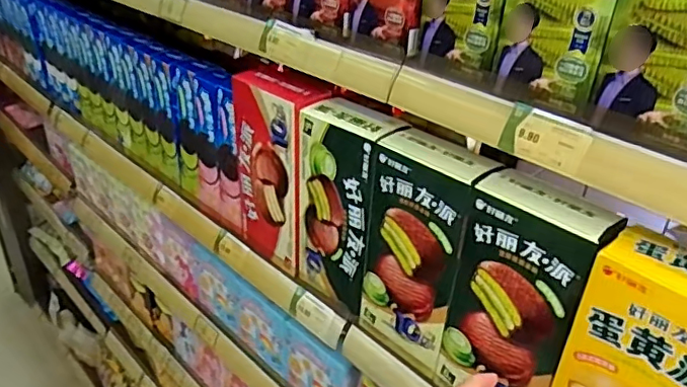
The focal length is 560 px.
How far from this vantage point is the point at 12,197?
190.4cm

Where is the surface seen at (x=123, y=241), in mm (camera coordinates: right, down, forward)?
(-484, 106, 1235)

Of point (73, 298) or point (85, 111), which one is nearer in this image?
point (85, 111)

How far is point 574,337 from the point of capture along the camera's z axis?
17.57 inches

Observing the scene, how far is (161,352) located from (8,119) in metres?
0.813

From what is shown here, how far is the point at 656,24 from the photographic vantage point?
37.2 centimetres

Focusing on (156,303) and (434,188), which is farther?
(156,303)

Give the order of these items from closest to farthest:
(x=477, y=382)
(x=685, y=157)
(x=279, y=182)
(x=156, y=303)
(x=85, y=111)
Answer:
(x=685, y=157) → (x=477, y=382) → (x=279, y=182) → (x=85, y=111) → (x=156, y=303)

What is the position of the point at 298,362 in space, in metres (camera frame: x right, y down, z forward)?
(-0.065, 0.245, 0.816)

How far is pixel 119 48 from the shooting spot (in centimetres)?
90.8

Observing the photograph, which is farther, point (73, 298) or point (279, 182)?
point (73, 298)

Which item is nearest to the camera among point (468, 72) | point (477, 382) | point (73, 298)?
point (477, 382)

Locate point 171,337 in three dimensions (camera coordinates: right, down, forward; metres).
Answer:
(-0.376, 0.316, 1.231)

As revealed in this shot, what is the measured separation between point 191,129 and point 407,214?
410 mm

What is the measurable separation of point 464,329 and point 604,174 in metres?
0.202

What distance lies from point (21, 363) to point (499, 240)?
6.941 ft

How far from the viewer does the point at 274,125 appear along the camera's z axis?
0.654 meters

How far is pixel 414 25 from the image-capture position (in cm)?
53.3

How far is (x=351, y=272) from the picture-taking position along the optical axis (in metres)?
0.660

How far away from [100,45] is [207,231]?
1.256 ft

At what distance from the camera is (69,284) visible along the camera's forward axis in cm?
179.3

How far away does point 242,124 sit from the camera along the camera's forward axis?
2.309 feet

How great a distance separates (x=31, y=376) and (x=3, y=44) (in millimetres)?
1265
